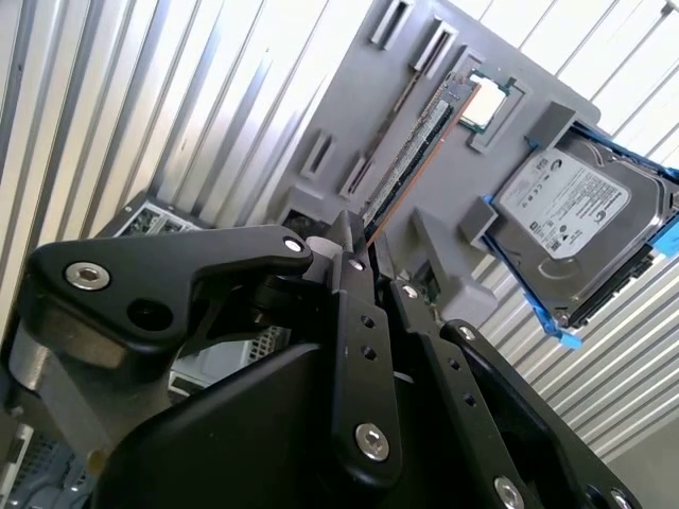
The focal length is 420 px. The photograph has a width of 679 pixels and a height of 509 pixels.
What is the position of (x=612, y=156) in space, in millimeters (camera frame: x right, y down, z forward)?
(181, -64, 274)

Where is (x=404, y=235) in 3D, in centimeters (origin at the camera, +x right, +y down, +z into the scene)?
(6.2, -1.7, 38.8)

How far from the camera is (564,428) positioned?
3.64 inches

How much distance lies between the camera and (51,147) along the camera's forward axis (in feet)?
1.14

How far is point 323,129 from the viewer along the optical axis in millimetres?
339

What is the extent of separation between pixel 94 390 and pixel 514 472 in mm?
68

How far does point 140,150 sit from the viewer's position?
1.148ft

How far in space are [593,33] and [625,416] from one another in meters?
0.47

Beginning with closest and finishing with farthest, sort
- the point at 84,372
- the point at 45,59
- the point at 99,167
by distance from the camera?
the point at 84,372
the point at 45,59
the point at 99,167

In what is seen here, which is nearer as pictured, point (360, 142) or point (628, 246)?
point (628, 246)

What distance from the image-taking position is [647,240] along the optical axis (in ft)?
0.76

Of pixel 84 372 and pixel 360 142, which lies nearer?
pixel 84 372

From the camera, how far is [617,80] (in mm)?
332

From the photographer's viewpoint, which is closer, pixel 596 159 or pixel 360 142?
pixel 596 159

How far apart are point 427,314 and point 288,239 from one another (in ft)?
0.14

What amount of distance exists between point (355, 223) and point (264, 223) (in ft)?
0.82

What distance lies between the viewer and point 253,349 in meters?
0.30

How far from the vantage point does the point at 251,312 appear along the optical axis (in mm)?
102

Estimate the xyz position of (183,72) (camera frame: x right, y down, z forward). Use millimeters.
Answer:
(-120, -140, 321)

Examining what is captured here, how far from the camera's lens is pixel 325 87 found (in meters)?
0.33

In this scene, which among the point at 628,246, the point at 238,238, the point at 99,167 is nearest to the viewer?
the point at 238,238

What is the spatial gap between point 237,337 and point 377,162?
27.4 centimetres

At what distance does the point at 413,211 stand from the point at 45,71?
31.5 cm
